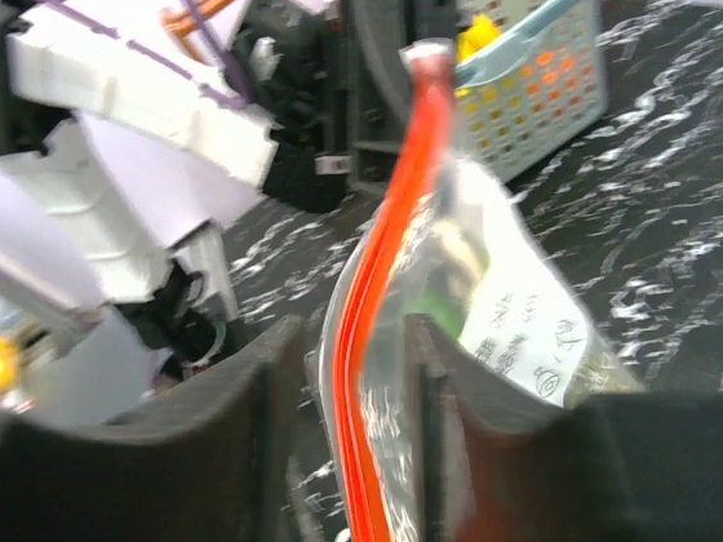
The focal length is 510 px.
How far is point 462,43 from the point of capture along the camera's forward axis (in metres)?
0.507

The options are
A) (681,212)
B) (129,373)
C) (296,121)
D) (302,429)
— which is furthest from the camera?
(129,373)

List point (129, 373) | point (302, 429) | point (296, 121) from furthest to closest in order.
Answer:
point (129, 373) > point (302, 429) > point (296, 121)

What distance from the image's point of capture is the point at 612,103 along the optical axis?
22.63 inches

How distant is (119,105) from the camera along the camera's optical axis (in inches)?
14.04

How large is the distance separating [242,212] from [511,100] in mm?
546

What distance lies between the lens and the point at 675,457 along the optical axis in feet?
0.109

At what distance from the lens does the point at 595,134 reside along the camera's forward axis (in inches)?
21.90

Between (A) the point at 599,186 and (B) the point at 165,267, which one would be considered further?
(B) the point at 165,267

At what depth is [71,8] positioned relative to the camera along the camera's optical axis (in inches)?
13.65

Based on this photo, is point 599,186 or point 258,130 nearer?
point 258,130

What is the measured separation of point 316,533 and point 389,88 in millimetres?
364

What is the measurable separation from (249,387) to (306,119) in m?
0.294

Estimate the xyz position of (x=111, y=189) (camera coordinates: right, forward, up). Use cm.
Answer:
(-23.3, 48.0, 7.7)

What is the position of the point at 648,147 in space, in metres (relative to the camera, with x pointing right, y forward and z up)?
(0.295, 0.505, 0.127)

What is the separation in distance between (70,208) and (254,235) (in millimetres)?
354

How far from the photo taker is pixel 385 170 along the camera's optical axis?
10.58 inches

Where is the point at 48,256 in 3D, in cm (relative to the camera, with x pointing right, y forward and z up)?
(-51.0, 84.1, 2.4)

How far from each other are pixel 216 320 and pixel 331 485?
0.290 meters

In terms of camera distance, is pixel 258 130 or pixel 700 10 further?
pixel 700 10

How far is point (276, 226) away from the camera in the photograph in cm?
78.4

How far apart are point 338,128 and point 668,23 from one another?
1.872 ft

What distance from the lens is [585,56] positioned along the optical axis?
0.499 meters
